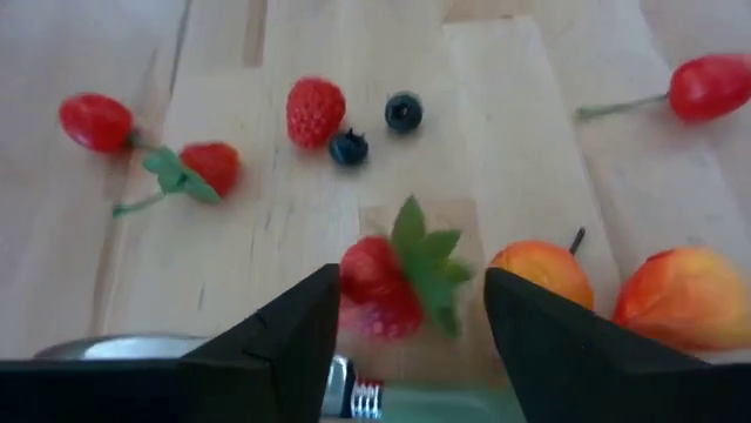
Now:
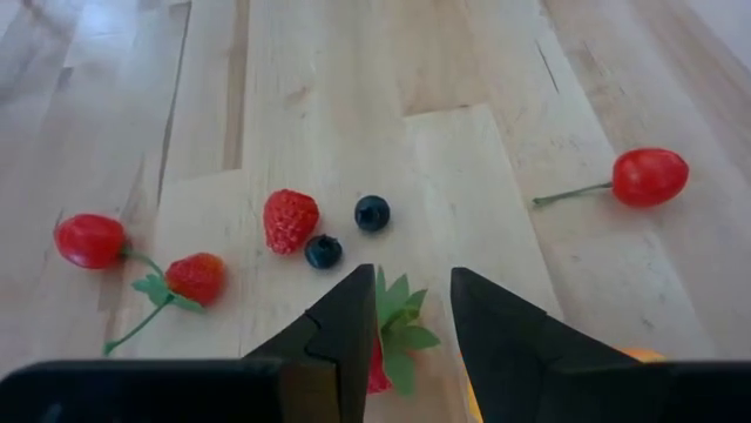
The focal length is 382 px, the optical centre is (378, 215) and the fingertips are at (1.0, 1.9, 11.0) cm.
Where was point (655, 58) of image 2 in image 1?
out of view
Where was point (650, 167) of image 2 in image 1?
[714, 75]
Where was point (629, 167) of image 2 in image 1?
[690, 76]
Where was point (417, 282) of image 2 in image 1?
[448, 190]
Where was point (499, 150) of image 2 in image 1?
[543, 62]
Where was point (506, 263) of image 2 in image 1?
[545, 175]
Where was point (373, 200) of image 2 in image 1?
[406, 98]
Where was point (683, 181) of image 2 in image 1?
[747, 93]
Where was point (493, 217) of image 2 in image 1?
[533, 128]
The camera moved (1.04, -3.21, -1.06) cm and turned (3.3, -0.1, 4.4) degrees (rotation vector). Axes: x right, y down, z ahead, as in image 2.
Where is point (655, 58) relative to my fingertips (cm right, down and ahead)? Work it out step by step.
Match in image 1: out of view, so can't triangulate
Depth: about 19.1 cm
Right of the camera: about 14.1 cm
Down from the camera: about -8.0 cm
Offset = (right, down, depth) - fingertips = (14.1, -8.0, 19.1) - (1.0, 1.9, 11.0) = (13.1, -9.9, 8.1) cm
Between the fingers? no
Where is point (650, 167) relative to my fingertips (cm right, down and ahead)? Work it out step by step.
Match in image 1: (714, 75)
Lens distortion: small
Corrected for the turn = (714, 75) rotated by (-3.3, 0.1, -4.4) degrees = (697, 75)
Disparity in y = 75 - 167 = -92 px
Pixels from centre = 75 - 215 = -140 px
Depth = (focal length * move down - pixels from centre * move ahead) / disparity = (382 * (-3.21) - (-140) * (-1.06)) / (-92) = (-1226.22 - 148.4) / (-92) = -1374.62 / (-92) = 14.9 cm
Right of the camera = (x - centre x) * depth / focal length = (650 - 378) * 14.9 / 382 = 10.6 cm
Down from the camera = (y - centre y) * depth / focal length = (167 - 215) * 14.9 / 382 = -1.9 cm
Offset = (right, down, depth) - fingertips = (10.6, -1.9, 14.9) - (1.0, 1.9, 11.0) = (9.6, -3.8, 3.9) cm
Between the fingers? no
